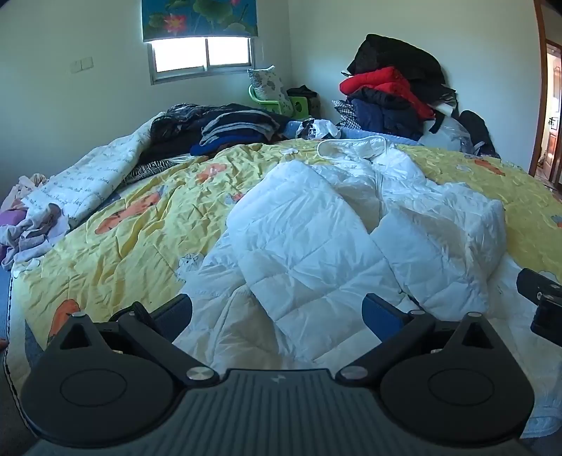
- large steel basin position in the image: Can't see any large steel basin.
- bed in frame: Yes.
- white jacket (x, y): (316, 239)
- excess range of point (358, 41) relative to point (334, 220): 1.62 m.
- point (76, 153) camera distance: 1.46 m.
